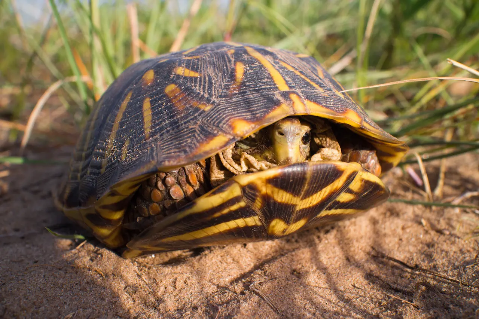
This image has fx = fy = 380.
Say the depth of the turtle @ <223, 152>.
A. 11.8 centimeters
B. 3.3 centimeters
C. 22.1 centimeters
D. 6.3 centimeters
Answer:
A
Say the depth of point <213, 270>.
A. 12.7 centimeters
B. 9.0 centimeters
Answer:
A
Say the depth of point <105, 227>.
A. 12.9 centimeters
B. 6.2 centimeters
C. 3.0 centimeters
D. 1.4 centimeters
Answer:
A
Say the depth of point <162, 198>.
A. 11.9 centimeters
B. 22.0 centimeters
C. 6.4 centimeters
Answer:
A
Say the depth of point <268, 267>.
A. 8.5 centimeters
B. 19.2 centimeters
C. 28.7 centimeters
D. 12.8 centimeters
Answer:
D
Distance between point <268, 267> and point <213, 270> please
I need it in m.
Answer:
0.019 meters
